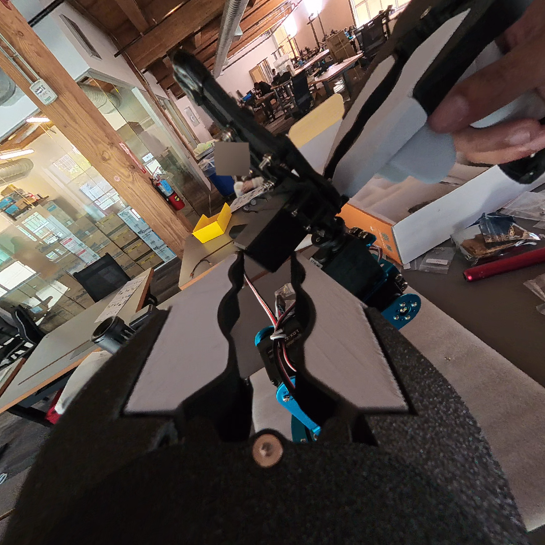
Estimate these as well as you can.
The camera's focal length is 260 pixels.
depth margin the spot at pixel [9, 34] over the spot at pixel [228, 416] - 1.4 metres
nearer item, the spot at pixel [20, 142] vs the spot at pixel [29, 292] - The spot at pixel [20, 142]
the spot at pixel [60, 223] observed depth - 3.9 metres
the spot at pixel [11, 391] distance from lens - 1.8 metres
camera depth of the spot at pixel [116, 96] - 4.0 metres
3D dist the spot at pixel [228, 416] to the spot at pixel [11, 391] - 2.4 metres
